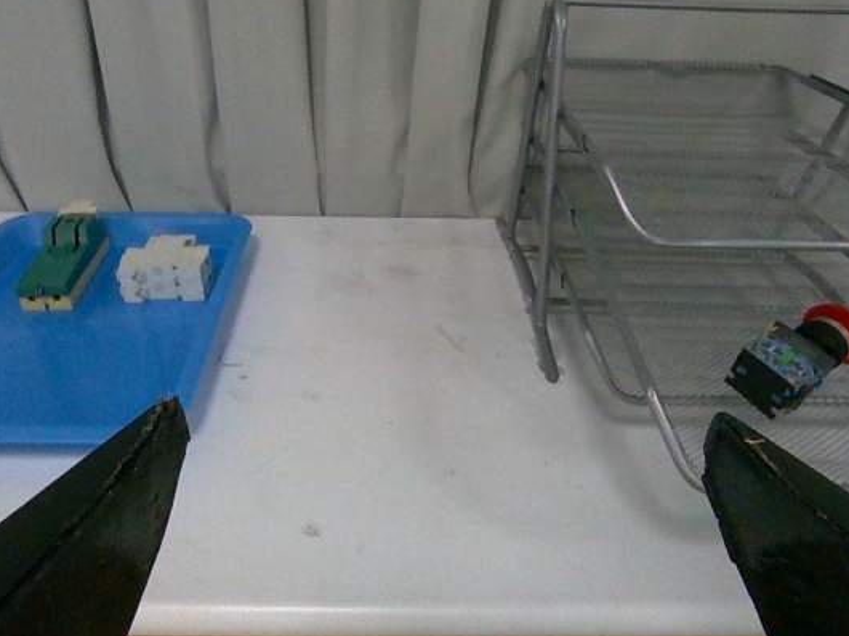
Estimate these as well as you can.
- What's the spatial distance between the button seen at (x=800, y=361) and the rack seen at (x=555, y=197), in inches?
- 8.4 in.
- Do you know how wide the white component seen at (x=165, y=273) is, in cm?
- 8.2 cm.
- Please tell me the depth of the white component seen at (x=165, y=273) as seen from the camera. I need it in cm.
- 56.8 cm.
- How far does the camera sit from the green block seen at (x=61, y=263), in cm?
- 58.6 cm.
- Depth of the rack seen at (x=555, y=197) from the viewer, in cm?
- 50.9 cm.
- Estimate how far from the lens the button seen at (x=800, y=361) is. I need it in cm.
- 34.8 cm.
